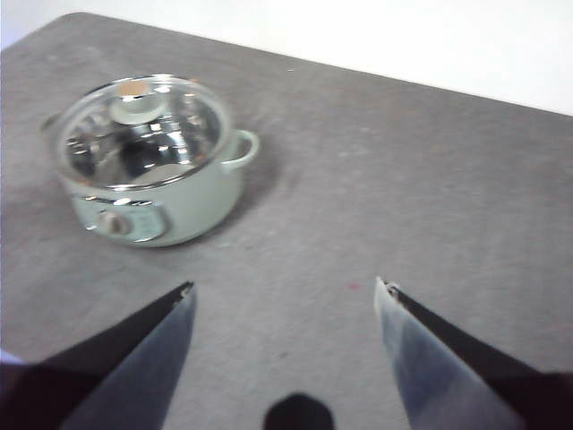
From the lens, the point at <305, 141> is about 0.722m away.
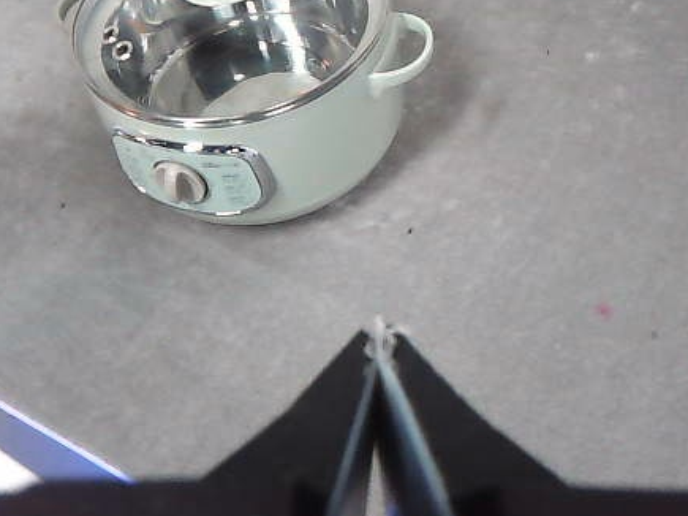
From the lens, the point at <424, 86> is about 0.640m away.
